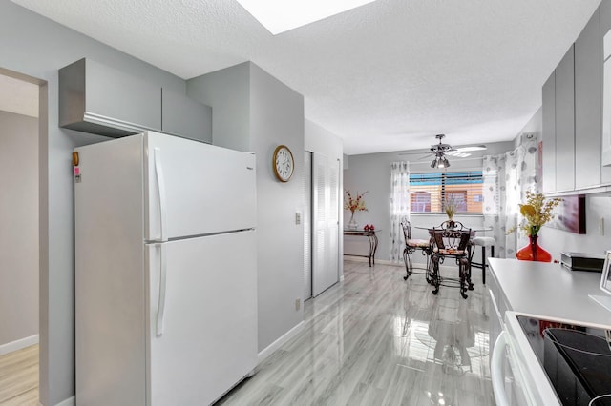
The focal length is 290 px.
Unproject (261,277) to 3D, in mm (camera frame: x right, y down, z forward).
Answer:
(-380, 642, 2498)

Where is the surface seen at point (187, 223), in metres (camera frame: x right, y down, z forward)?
(-0.70, 0.12, 1.72)

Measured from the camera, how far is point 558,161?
2.04m

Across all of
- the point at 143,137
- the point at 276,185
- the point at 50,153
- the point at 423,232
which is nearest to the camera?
the point at 143,137

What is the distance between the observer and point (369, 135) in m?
4.88

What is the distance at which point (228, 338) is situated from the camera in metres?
2.01

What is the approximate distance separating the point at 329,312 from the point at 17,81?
374 centimetres

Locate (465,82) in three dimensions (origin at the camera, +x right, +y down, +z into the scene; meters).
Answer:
(1.51, -1.14, 2.76)

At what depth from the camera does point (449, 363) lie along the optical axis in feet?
8.05

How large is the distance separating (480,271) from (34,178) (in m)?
6.88

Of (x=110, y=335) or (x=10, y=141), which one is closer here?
(x=110, y=335)

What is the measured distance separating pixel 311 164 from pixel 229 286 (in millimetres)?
2586

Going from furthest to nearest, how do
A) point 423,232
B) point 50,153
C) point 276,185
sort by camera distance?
1. point 423,232
2. point 276,185
3. point 50,153

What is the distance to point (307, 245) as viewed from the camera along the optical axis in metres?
4.12

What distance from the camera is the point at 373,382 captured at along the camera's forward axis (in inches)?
87.0

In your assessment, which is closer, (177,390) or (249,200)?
(177,390)

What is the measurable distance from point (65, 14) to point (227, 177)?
1381 millimetres

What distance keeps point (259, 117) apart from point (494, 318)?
229 cm

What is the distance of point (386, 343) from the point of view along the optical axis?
2809mm

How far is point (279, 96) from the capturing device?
2760 millimetres

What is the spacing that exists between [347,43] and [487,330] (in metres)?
3.16

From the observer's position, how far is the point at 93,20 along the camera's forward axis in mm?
1853

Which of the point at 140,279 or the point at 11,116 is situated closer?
the point at 140,279
